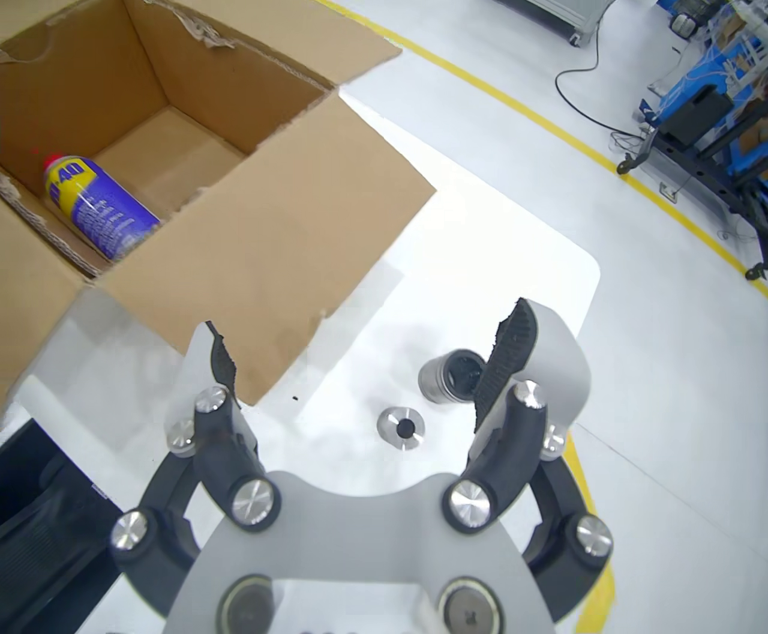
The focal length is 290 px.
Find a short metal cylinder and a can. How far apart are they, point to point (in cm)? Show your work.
Short metal cylinder: pixel (446, 375), depth ≈ 26.6 cm
Can: pixel (96, 206), depth ≈ 26.9 cm
Offset in the image plane ≈ 37.6 cm
Depth offset = 26.9 − 26.6 = 0.3 cm
Total distance = √(offset in the image plane² + depth offset²) = √(37.6² + 0.3²) = 37.6 cm
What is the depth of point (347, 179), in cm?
22.4
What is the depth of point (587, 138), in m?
1.561
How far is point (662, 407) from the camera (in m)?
1.036
